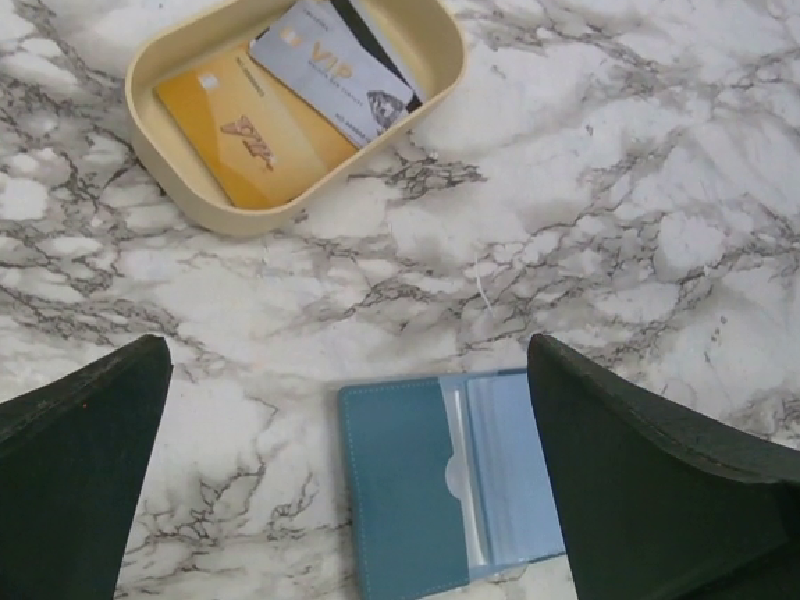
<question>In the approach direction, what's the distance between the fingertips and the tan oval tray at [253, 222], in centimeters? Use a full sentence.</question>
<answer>The fingertips would come level with the tan oval tray at [253, 222] after a forward move of 11.9 cm.</answer>
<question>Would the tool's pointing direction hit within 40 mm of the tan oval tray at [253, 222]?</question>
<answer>no</answer>
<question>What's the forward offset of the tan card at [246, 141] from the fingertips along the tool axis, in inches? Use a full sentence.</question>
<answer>The axial distance from the jaws to the tan card at [246, 141] is 6.9 in.</answer>
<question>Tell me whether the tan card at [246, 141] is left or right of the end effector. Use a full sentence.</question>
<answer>With the gripper as reference, the tan card at [246, 141] sits to the left.</answer>
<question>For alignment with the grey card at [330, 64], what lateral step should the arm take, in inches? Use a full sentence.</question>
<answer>With respect to the gripper tips, the lateral displacement of the grey card at [330, 64] is 0.7 in to the left.</answer>
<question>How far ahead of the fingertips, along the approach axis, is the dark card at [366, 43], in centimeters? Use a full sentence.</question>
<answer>Counting only the direction the gripper points, the dark card at [366, 43] is ahead of the jaw tips by 25.4 cm.</answer>
